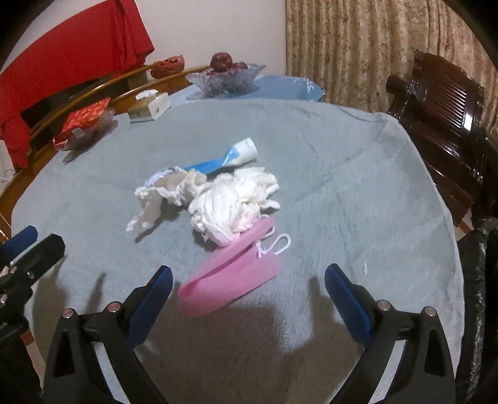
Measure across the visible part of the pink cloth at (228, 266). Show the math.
Physical size: about 3.8 cm
Endpoints: (216, 249), (247, 292)
Size in pixels = sqrt((247 - 216)^2 + (292 - 249)^2) = 53 px
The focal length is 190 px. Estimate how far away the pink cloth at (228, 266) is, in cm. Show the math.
Distance from the camera = focal length * physical size / size in pixels = 190 * 3.8 / 53 = 13.6 cm
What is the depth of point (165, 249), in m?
0.163
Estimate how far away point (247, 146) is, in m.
0.220
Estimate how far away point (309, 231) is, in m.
0.162
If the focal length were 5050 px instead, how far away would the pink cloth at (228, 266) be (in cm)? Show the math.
Distance from the camera = focal length * physical size / size in pixels = 5050 * 3.8 / 53 = 362.1 cm
